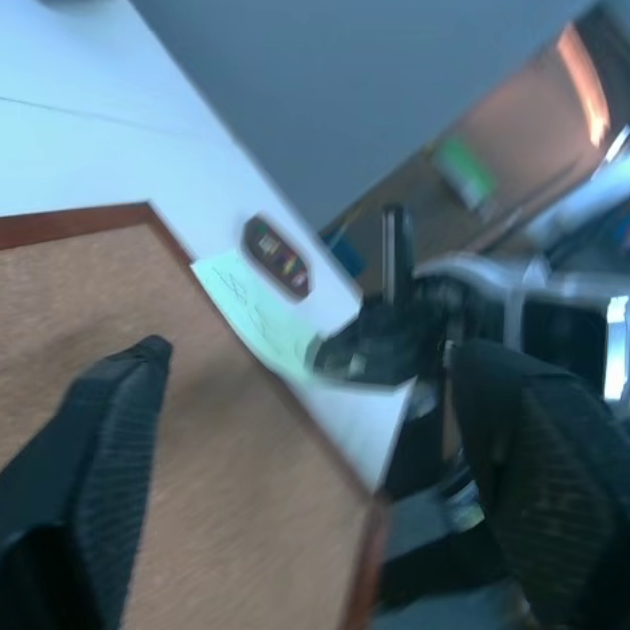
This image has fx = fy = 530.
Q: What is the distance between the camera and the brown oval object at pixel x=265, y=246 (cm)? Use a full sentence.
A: The depth of the brown oval object at pixel x=265, y=246 is 55.0 cm.
